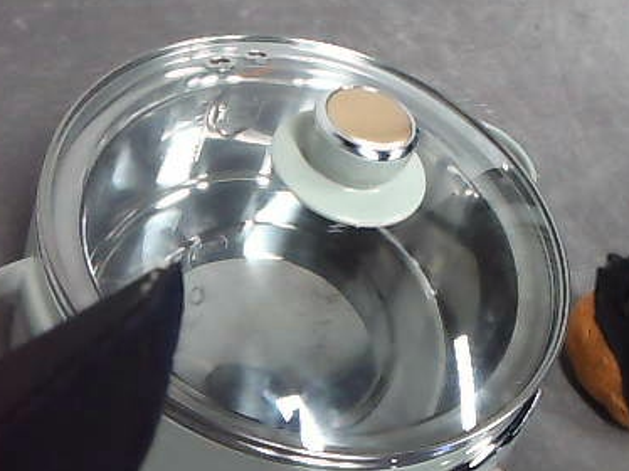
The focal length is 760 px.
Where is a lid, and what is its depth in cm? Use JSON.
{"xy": [367, 249], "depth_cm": 44.7}
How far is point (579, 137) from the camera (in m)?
0.711
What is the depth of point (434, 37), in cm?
75.3
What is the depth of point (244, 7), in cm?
68.2
